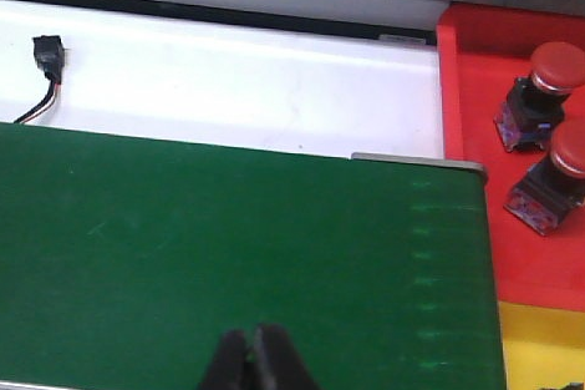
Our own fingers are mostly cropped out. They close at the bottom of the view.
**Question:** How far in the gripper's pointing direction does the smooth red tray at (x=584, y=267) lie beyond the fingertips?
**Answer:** about 10.4 inches

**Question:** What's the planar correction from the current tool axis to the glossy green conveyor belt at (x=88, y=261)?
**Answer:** left: 3.4 inches / down: 2.6 inches

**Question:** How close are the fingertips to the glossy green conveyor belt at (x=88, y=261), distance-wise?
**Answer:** about 8.6 inches

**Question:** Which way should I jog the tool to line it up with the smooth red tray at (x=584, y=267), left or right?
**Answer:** right

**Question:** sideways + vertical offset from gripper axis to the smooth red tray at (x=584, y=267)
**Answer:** right: 8.3 inches / down: 4.1 inches

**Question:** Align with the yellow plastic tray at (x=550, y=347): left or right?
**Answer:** right

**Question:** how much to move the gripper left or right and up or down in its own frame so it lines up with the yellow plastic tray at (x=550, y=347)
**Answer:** right: 6.9 inches / down: 5.3 inches

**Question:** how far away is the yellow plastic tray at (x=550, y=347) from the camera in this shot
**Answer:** about 14.5 inches

